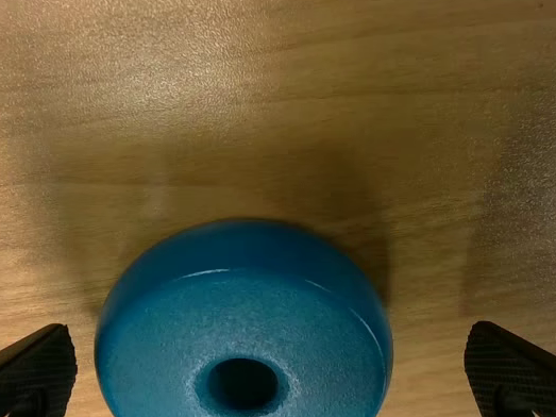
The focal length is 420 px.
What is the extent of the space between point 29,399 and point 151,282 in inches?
1.07

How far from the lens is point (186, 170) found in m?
0.09

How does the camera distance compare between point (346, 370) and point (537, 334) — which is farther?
point (537, 334)

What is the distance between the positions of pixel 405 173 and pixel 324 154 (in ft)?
0.06

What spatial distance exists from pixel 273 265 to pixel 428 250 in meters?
0.04

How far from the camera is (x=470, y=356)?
82mm

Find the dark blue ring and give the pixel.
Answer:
[284,317]

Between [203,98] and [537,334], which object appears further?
[537,334]

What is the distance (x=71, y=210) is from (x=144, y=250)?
18 millimetres

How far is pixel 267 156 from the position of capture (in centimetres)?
8.6

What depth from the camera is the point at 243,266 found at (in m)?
0.08

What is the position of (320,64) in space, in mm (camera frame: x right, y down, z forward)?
(8, -27, 78)

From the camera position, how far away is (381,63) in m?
0.08

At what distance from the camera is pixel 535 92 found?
82 millimetres

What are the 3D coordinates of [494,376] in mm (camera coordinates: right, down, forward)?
(38, 29, 73)

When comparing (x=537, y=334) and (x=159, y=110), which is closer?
(x=159, y=110)

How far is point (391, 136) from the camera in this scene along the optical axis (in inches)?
3.36

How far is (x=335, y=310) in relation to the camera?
80 millimetres
